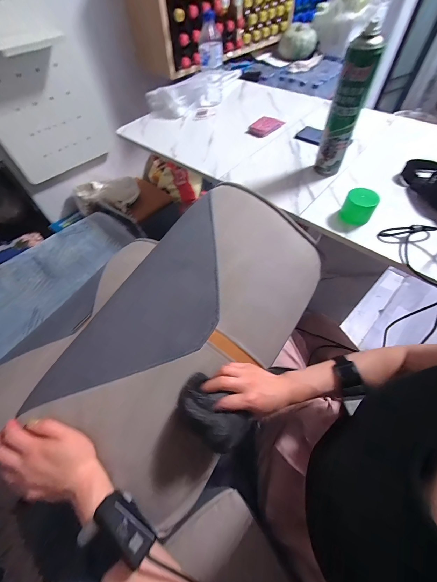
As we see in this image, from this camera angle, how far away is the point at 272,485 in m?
0.428

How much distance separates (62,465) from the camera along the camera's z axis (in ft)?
1.064

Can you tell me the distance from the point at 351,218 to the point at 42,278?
0.943 meters

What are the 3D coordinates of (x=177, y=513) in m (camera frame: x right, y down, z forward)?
(-0.065, 0.351, 0.384)

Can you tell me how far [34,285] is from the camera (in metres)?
0.819

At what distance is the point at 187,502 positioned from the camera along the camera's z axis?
0.390 meters

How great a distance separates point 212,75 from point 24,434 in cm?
112.5

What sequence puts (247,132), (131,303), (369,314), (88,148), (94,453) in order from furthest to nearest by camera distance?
1. (369,314)
2. (88,148)
3. (247,132)
4. (131,303)
5. (94,453)

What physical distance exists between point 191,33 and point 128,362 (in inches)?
46.57

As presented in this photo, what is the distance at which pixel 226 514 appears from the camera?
1.262 ft

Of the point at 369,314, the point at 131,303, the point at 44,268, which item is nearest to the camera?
the point at 131,303

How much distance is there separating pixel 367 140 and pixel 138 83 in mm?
880

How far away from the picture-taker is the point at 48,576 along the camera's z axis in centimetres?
45.3

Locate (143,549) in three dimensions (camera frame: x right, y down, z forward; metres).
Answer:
(-0.078, 0.272, 0.255)

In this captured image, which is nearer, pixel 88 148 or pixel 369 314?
pixel 88 148

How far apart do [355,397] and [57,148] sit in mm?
1294

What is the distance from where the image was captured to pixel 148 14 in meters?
0.823

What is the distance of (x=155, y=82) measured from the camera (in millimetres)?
946

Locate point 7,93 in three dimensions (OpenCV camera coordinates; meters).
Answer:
(-0.682, -0.638, 0.786)

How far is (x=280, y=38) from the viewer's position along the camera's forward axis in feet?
3.859

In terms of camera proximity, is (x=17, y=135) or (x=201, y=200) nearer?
(x=201, y=200)

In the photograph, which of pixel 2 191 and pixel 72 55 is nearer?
pixel 72 55

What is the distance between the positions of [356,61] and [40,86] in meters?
0.977
